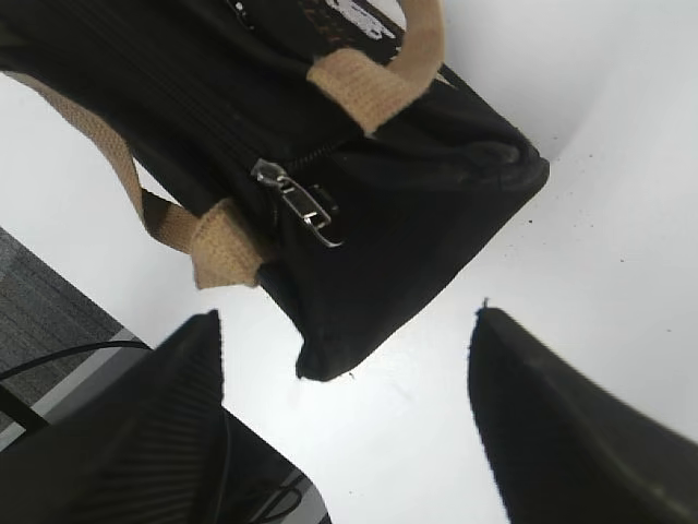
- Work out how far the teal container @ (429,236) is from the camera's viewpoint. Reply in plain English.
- I don't see a teal container.
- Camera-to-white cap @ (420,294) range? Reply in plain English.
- There isn't a white cap in this view.
- Between the point at (454,397) and the point at (253,166), which is at greater depth? Reply in plain English.
- Comparing how far the point at (454,397) and the point at (253,166) are from the camera, the farther is the point at (454,397).
- What is the depth value of the point at (506,250)? Reply in plain English.
- The distance between the camera and the point at (506,250) comes out to 325 millimeters.
- the depth at the zipper @ (296,201)? Reply in plain English.
- Measured from the camera, the zipper @ (296,201) is 174 millimeters away.
